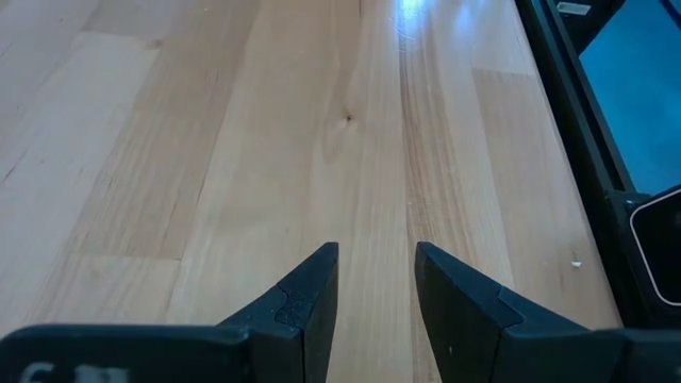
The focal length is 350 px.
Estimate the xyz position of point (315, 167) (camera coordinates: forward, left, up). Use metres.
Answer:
(0.171, 0.014, 0.014)

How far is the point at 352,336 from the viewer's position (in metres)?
0.134

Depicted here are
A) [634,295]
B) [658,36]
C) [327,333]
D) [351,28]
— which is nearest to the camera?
[327,333]

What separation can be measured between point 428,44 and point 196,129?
0.515 feet

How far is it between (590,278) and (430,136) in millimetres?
102

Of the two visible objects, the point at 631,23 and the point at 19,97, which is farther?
the point at 631,23

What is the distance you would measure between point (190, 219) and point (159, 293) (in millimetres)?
32

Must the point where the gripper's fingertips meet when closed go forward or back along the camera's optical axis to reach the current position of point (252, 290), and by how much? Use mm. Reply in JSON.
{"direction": "forward", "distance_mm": 28}

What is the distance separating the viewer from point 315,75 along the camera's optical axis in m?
0.203

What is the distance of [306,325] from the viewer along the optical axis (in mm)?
61

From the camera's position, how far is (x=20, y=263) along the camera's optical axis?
0.437 feet

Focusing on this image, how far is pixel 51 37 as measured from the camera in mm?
194

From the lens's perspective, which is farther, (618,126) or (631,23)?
(631,23)

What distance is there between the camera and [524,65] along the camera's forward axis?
0.752 ft

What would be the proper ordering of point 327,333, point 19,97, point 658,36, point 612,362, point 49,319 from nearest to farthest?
point 612,362
point 327,333
point 49,319
point 19,97
point 658,36

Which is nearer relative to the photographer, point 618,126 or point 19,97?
point 19,97

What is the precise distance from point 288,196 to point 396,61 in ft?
0.385

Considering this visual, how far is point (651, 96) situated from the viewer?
1605 millimetres

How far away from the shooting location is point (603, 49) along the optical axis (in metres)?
1.767

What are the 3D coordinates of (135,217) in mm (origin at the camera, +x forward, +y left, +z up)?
(147, 90, -10)

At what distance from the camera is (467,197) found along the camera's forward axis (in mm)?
172

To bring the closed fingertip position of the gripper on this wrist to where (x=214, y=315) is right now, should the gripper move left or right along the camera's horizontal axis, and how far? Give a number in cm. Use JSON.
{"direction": "left", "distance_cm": 6.0}

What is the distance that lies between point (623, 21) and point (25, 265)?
265.9cm

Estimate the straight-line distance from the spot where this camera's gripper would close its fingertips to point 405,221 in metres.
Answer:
0.056

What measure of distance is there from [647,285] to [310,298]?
0.511 ft

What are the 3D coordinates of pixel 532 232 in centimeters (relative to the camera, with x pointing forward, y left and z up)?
(16.7, -9.2, -1.8)

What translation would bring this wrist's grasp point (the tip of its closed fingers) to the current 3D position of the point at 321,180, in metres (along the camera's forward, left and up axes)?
(0.058, 0.021, 0.026)
